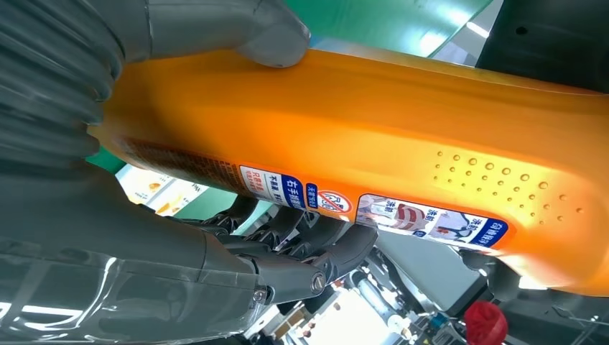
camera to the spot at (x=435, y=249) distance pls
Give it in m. About 1.32 meters.
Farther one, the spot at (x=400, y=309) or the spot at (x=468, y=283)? The spot at (x=400, y=309).
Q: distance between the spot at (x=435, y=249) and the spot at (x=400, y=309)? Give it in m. About 0.41 meters.
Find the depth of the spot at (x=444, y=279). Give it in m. About 1.27 meters.
